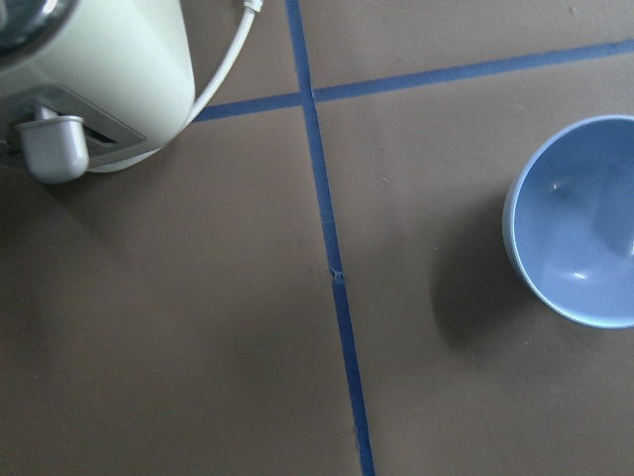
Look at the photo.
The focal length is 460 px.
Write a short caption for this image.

Appliance and round container on tiles

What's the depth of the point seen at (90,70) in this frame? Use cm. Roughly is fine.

About 22 cm

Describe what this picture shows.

A brownish-grey tiled surface with blue grout lines holds a white appliance with a grey lever and a cord at the upper left, and an empty blue cup or bowl at the right edge.

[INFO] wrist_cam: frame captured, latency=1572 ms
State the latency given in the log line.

1572 ms

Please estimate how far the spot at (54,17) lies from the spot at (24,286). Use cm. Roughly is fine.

About 25 cm

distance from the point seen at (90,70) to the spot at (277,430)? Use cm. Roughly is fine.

About 28 cm

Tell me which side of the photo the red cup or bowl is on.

It's blue, not red; on the right.

